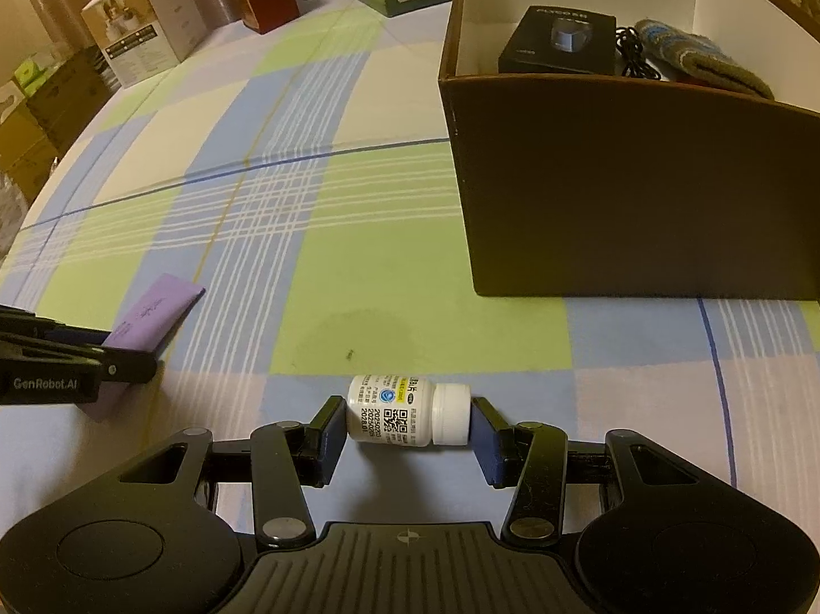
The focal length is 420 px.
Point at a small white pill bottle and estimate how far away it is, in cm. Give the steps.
Pixel: (397, 410)
Endpoints: (405, 445), (411, 376)
Size in pixels = √((411 - 405)² + (445 - 376)²) = 69 px
Physical size ≈ 2.4 cm
Depth = focal length · physical size / size in pixels = 420 · 2.4 / 69 = 14.6 cm
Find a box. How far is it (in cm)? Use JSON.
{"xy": [147, 23], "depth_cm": 44.5}
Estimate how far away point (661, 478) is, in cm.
7.0
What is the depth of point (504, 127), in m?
0.119
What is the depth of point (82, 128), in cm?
94.4
